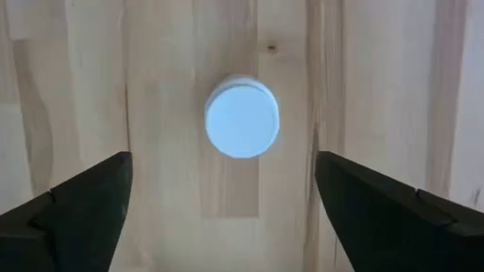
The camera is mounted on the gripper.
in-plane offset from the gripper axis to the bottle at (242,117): right: 8 millimeters; up: 4 millimeters
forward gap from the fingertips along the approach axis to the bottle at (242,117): 42 millimeters
